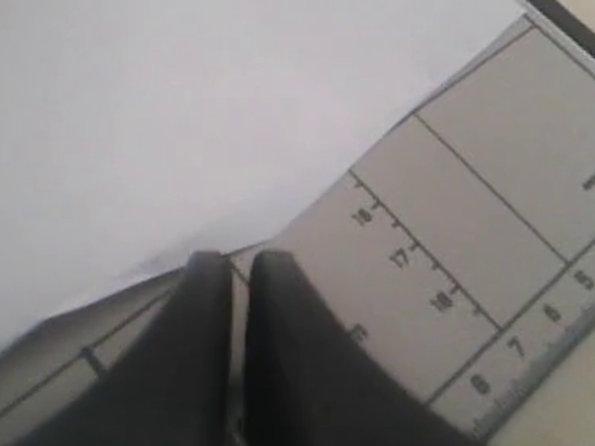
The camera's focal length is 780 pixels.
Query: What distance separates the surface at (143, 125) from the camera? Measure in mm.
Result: 141 mm
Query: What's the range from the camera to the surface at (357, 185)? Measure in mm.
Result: 146 mm
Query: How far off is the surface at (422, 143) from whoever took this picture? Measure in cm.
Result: 15.3 cm
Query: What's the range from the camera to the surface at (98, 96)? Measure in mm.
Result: 141 mm
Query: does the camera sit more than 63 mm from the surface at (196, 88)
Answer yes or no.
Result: yes
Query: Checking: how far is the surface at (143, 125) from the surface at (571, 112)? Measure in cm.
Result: 8.8 cm
